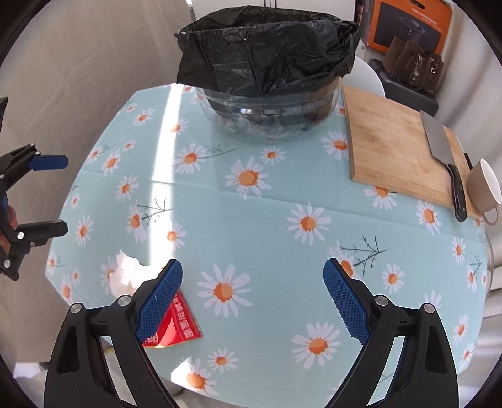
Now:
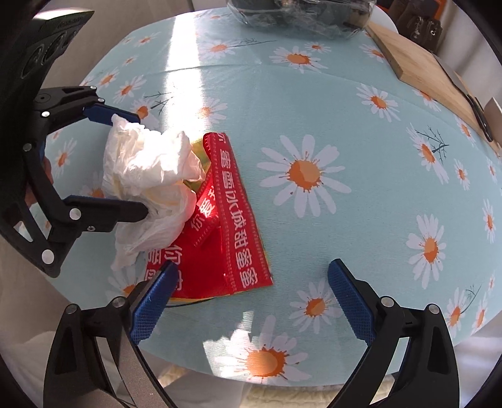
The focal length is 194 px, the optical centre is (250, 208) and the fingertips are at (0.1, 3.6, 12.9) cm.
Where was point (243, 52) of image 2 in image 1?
[206, 167]
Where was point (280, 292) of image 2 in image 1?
[203, 349]
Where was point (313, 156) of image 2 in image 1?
[231, 280]
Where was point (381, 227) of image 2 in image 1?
[269, 329]
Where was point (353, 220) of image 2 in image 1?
[249, 322]
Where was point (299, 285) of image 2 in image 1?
[213, 348]
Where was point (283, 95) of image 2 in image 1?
[223, 227]
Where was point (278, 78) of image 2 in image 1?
[225, 206]
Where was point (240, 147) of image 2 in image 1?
[189, 269]
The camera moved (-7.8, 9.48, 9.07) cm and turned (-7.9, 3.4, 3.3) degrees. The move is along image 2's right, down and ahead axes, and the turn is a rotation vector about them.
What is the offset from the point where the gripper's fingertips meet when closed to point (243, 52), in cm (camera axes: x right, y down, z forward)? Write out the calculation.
Same point in image 1: (206, 167)
Lens distortion: too large to triangulate
Estimated depth ≈ 17.8 cm
Right of the camera ≈ -0.8 cm
Down from the camera ≈ -19.0 cm
From the fingertips = (right, down, depth) - fingertips = (-0.8, -19.0, 17.8) - (0.1, 3.6, 12.9) = (-0.9, -22.6, 4.9) cm
Would the fingertips close on that exact spot? no
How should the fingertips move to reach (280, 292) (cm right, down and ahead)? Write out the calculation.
Same point in image 1: (203, 349)
Lens distortion: too large to triangulate
Estimated depth ≈ 11.2 cm
Right of the camera ≈ 1.9 cm
Down from the camera ≈ 5.3 cm
From the fingertips = (right, down, depth) - fingertips = (1.9, 5.3, 11.2) - (0.1, 3.6, 12.9) = (1.8, 1.7, -1.7) cm
Would the fingertips close on that exact spot? maybe
